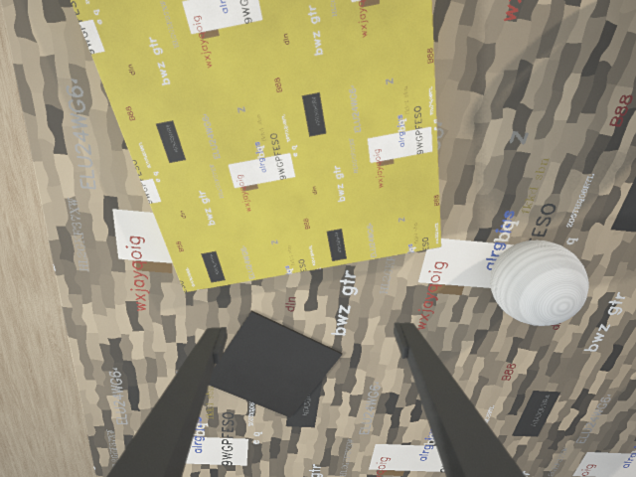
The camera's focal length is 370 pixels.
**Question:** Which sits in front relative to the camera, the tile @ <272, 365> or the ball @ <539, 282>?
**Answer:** ball

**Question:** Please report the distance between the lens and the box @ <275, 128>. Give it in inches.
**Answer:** 9.0

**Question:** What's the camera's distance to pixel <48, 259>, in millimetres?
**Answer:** 1264

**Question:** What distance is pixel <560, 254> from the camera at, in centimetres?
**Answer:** 25.0

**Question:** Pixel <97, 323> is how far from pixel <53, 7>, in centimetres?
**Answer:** 22.4

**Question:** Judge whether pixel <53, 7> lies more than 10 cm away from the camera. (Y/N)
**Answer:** Y

